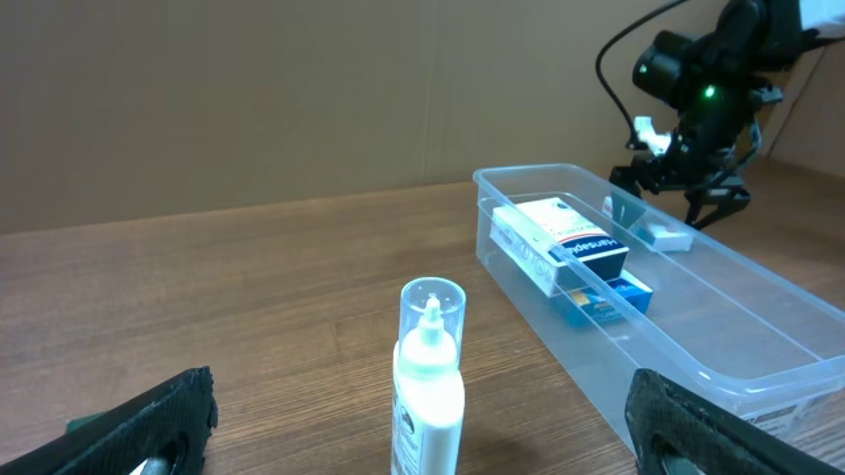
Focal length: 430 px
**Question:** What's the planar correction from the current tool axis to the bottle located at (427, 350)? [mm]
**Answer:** 2 to the right; 53 down

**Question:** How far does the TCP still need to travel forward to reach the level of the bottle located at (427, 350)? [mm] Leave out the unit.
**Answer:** 75

